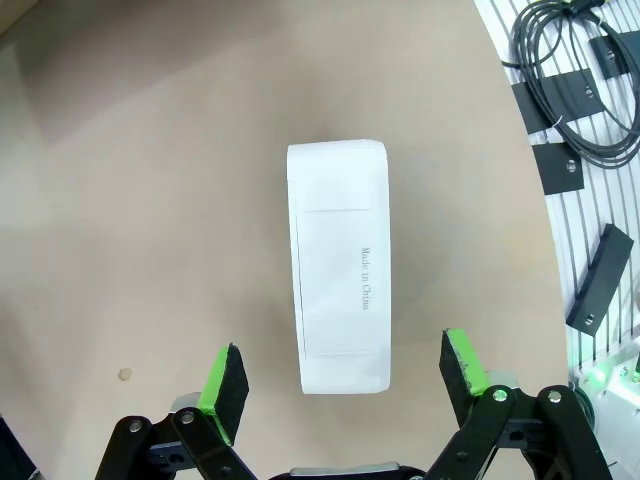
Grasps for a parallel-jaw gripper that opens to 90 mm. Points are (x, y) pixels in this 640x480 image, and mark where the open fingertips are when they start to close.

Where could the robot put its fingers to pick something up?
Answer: [[276, 268], [398, 262]]

